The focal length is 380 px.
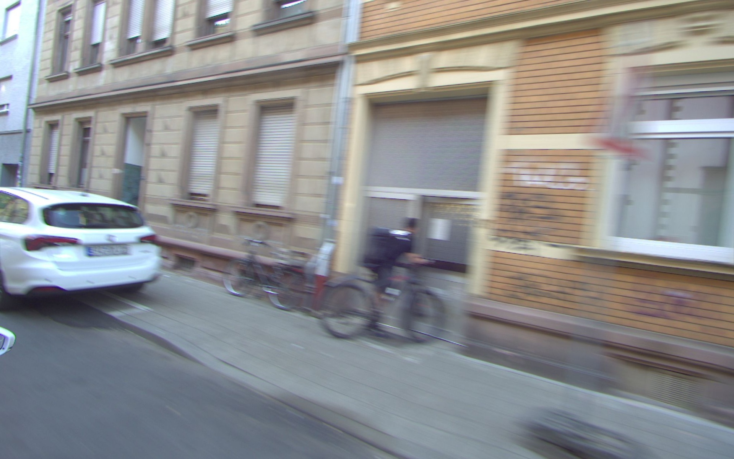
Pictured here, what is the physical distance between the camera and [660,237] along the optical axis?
14.3 ft

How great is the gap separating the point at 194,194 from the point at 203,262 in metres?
1.70

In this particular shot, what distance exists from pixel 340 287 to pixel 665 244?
12.5 ft

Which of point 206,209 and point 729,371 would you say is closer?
point 729,371

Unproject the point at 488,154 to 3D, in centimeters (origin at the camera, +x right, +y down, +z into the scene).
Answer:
(159, -109, 500)

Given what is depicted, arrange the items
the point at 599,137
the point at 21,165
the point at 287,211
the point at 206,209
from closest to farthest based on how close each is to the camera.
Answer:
the point at 599,137, the point at 287,211, the point at 206,209, the point at 21,165

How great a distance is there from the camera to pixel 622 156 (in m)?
2.58

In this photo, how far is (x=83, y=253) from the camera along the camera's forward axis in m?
4.75

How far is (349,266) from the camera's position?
6.18 metres

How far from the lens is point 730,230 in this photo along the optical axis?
4.15 m

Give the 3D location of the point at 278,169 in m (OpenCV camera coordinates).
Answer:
(-1.71, -1.28, 7.17)

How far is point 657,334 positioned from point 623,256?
831 millimetres

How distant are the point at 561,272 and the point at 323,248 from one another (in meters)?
3.45

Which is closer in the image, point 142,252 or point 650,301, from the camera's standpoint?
point 650,301

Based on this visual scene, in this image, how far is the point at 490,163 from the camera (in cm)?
495

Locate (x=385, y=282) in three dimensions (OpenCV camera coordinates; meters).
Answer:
(0.23, 0.57, 5.21)

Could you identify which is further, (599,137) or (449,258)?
(449,258)

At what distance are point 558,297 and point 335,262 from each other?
3.25 meters

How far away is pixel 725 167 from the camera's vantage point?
417cm

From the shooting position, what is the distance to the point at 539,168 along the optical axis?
183 inches

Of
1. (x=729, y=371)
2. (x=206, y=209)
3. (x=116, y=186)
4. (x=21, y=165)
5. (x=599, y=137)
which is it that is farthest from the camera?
(x=21, y=165)

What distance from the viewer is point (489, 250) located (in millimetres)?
4910

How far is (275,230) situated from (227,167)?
1.85 meters
